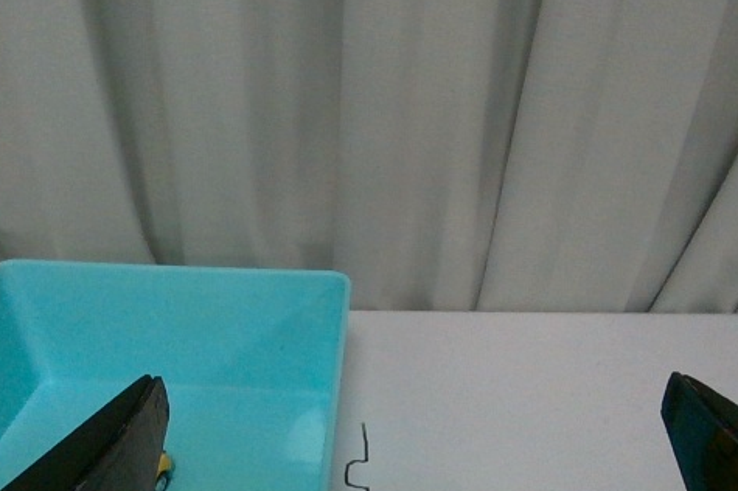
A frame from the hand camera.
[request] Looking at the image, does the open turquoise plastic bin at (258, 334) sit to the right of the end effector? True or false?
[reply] False.
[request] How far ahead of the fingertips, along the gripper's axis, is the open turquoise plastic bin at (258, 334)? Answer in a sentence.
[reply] The along-axis distance from the fingertips to the open turquoise plastic bin at (258, 334) works out to 27.0 centimetres.
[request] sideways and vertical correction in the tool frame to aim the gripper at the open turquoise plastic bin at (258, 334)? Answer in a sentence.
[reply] The sideways and vertical offset from the gripper's axis to the open turquoise plastic bin at (258, 334) is 7.2 centimetres to the left and 20.0 centimetres down.
